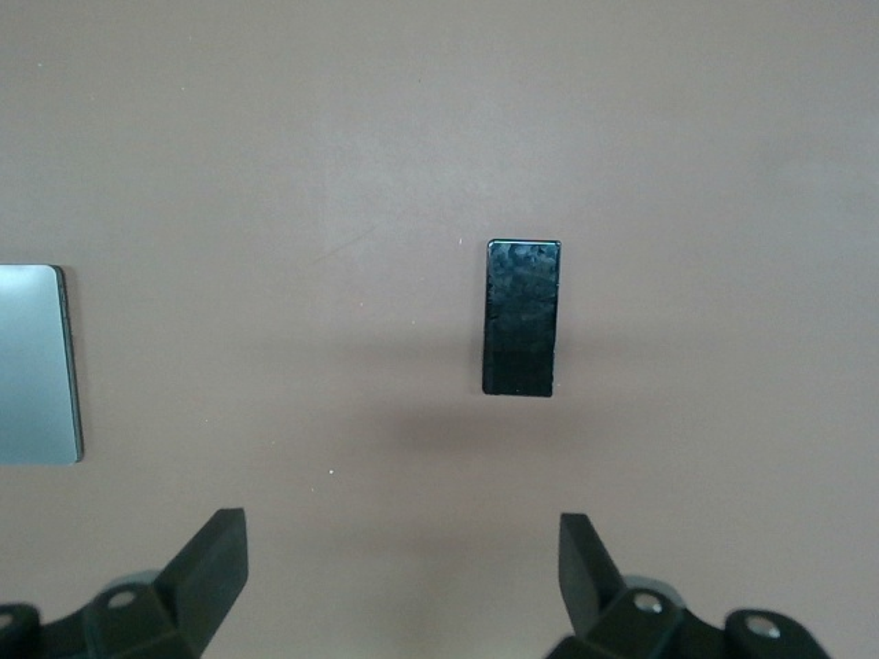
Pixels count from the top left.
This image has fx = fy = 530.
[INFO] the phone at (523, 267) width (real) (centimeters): 7
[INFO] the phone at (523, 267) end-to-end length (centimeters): 15
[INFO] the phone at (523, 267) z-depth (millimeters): 522
